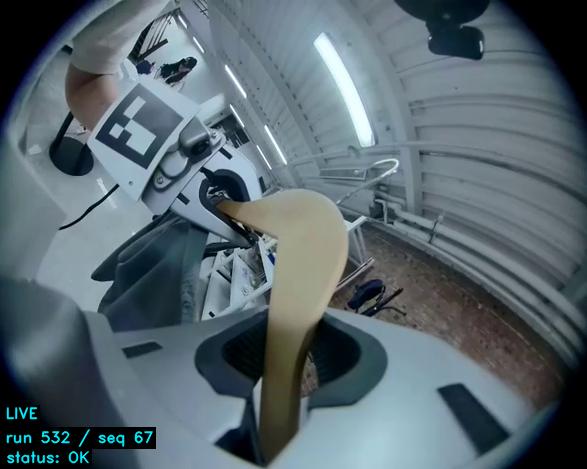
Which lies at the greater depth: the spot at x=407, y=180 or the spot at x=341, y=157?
The spot at x=341, y=157.
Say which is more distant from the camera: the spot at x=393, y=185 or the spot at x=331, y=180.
The spot at x=331, y=180.
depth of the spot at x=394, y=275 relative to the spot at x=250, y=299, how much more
0.18 m.
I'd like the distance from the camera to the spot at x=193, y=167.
0.13 m.
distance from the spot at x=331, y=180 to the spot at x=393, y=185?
1.09 m.
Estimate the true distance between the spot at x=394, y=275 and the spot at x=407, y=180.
0.98 m.
